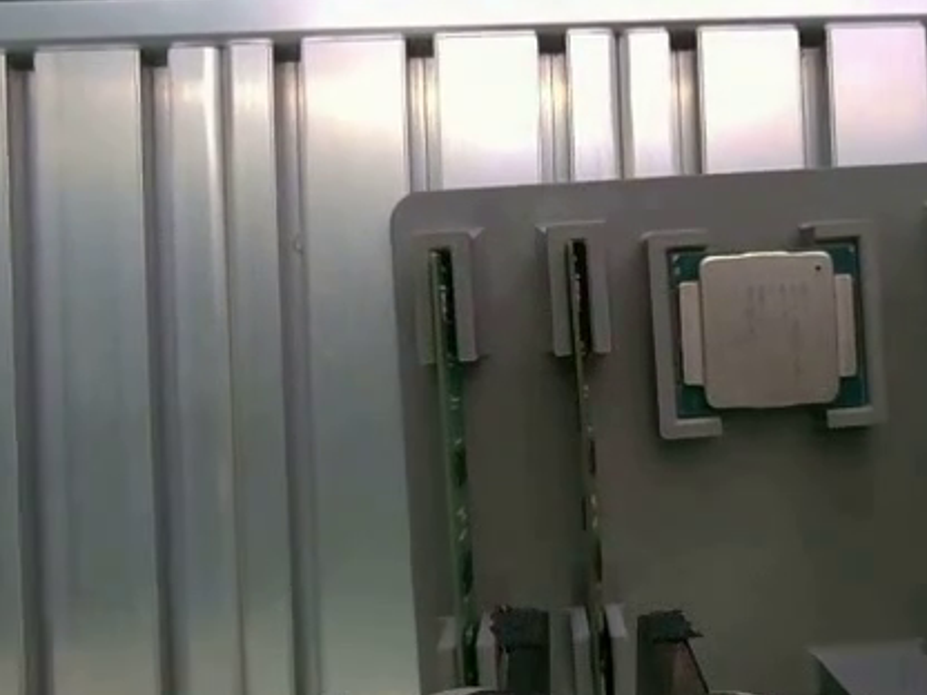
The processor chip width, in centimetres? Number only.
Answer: 3.8
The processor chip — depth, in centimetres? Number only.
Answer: 24.4
